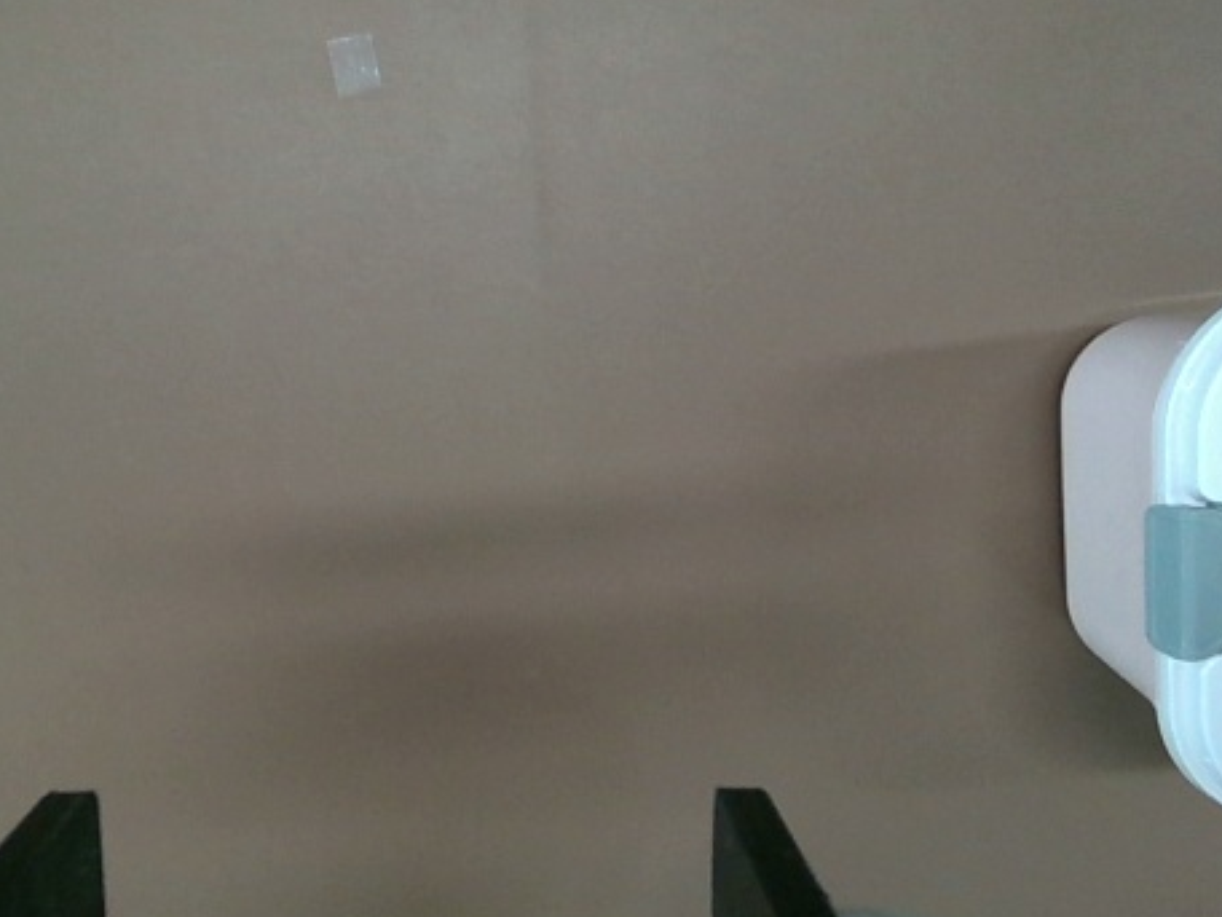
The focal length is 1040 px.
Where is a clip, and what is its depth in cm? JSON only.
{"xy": [1188, 580], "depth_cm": 42.7}
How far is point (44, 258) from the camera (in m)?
0.569
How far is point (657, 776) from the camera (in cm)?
60.5
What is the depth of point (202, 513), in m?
0.589
